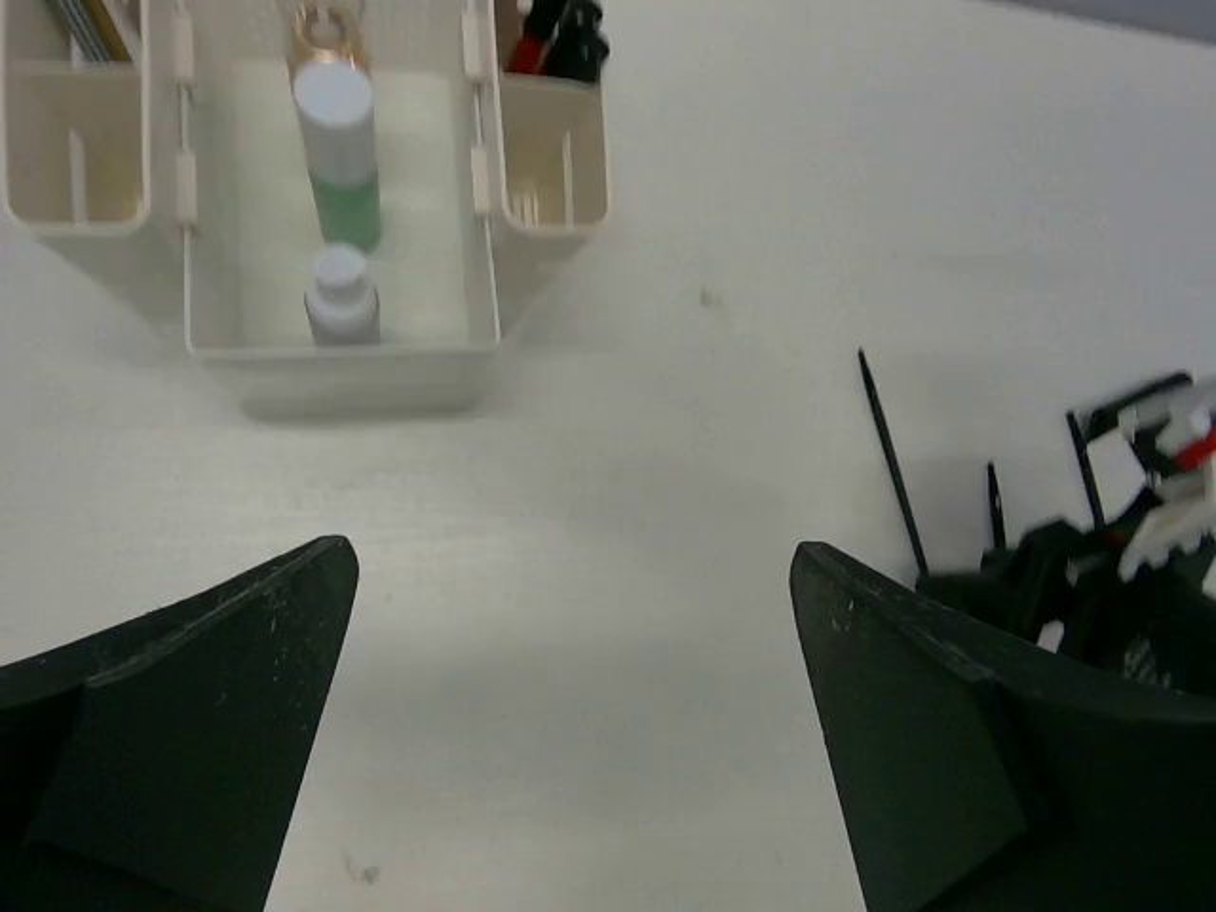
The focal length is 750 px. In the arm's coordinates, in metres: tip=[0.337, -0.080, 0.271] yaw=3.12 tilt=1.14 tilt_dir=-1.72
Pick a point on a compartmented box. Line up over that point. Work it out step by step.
Compartmented box: at (162, 156)
Spot straight below the gripper: (461, 609)
Offset right in the image ≈ -0.127 m
Offset up in the image ≈ 0.151 m
Image right, in the arm's axes = (cos(yaw), sin(yaw)) = (cos(3.12), sin(3.12)) = (-1.000, 0.022)
Image up, in the arm's axes = (-sin(yaw), cos(yaw)) = (-0.022, -1.000)
Move = offset right * image right + offset up * image up = -0.127 * (-1.000, 0.022) + 0.151 * (-0.022, -1.000) = (0.124, -0.154) m
Goal = tip + move = (0.337, -0.080) + (0.124, -0.154) = (0.461, -0.234) m
Distance to move = sqrt(0.124^2 + (-0.154)^2) = 0.198 m
Lined up already (within 0.02 m)? 0.198 >= 0.02, so no
